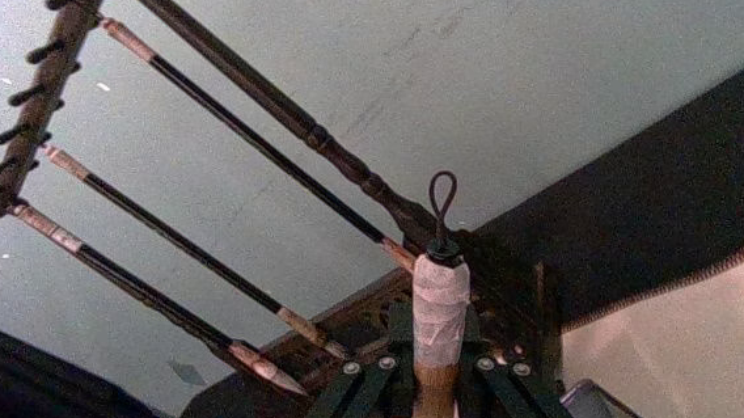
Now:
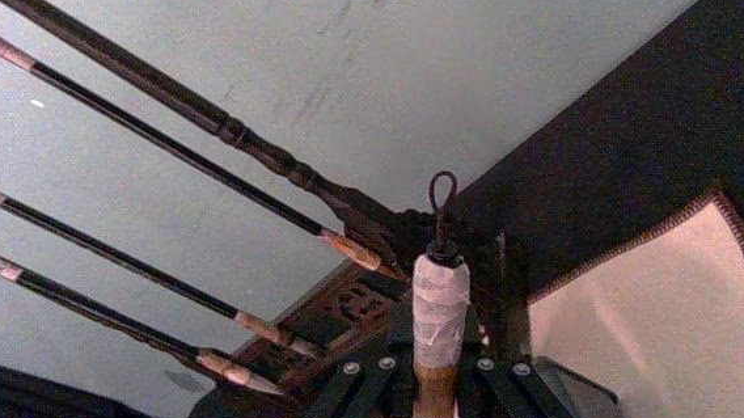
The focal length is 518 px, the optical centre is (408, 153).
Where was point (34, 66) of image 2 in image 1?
[154, 58]
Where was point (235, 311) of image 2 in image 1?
[278, 306]
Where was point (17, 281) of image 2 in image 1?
[77, 252]
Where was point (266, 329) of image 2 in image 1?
[305, 327]
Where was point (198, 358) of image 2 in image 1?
[231, 348]
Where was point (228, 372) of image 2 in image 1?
[257, 366]
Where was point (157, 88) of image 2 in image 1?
[258, 88]
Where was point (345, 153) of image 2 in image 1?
[389, 169]
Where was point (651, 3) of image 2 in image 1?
[704, 62]
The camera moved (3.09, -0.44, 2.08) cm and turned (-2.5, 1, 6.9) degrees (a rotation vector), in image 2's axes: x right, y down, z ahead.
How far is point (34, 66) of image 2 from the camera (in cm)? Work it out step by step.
Match in image 1: (154, 58)
Lens distortion: small
With the camera's turn undone = (154, 58) rotated by (2.5, -1, -6.9) degrees = (130, 66)
Disparity in x = 130 - 34 = 96 px
Pixels from centre = 130 - 408 = -278 px
Depth = (focal length * move right - pixels from centre * move ahead) / disparity = (518 * 3.09 - (-278) * 2.08) / 96 = (1600.62 - (-578.24)) / 96 = 2178.86 / 96 = 22.7 cm
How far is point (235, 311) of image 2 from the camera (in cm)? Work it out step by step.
Match in image 1: (278, 306)
Lens distortion: small
With the camera's turn undone = (278, 306) rotated by (2.5, -1, -6.9) degrees = (288, 297)
Disparity in x = 288 - 235 = 53 px
Pixels from centre = 288 - 408 = -120 px
Depth = (focal length * move right - pixels from centre * move ahead) / disparity = (518 * 3.09 - (-120) * 2.08) / 53 = (1600.62 - (-249.6)) / 53 = 1850.22 / 53 = 34.9 cm
